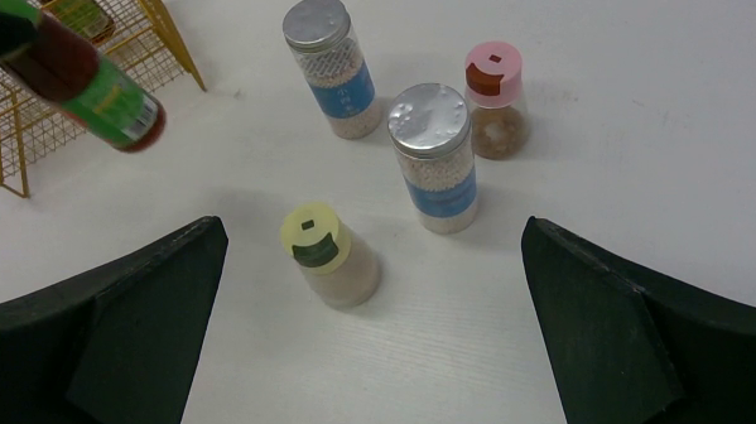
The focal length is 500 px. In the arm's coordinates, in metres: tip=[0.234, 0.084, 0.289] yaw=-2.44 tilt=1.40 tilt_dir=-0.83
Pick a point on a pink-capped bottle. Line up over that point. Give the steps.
Pink-capped bottle: at (494, 92)
Where the gripper would land: (456, 368)
Offset right in the picture ≈ 0.054 m
Offset up in the picture ≈ 0.195 m
Picture right, in the arm's axes = (cos(yaw), sin(yaw)) = (cos(-2.44), sin(-2.44)) = (-0.764, -0.645)
Picture up, in the arm's axes = (-sin(yaw), cos(yaw)) = (0.645, -0.764)
Move = offset right × picture right + offset up × picture up = 0.054 × (-0.764, -0.645) + 0.195 × (0.645, -0.764) = (0.085, -0.184) m
Goal = tip + move = (0.234, 0.084) + (0.085, -0.184) = (0.319, -0.100) m
Length of the move = √(0.085² + (-0.184)²) = 0.203 m
Already lined up (within 0.02 m)? 0.203 ≥ 0.02, so no
